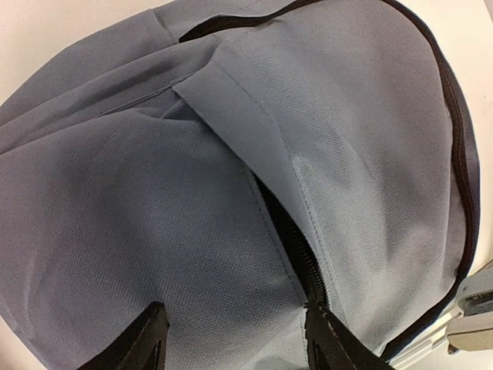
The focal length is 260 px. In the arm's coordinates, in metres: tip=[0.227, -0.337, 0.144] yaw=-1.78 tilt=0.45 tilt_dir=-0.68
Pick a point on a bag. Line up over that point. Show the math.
Bag: at (245, 175)
Spot straight below the gripper: (237, 306)
Gap right in the image ≈ 0.008 m
Gap up in the image ≈ 0.053 m
Image right, in the arm's axes = (cos(yaw), sin(yaw)) = (cos(-1.78), sin(-1.78)) = (-0.208, -0.978)
Image up, in the arm's axes = (-sin(yaw), cos(yaw)) = (0.978, -0.208)
Move = gap right × image right + gap up × image up = 0.008 × (-0.208, -0.978) + 0.053 × (0.978, -0.208) = (0.050, -0.019) m
Goal = tip + move = (0.227, -0.337) + (0.050, -0.019) = (0.277, -0.356) m
Length of the move = √(0.050² + (-0.019)²) = 0.053 m
Lined up to begin with (within 0.02 m)? 0.053 ≥ 0.02, so no
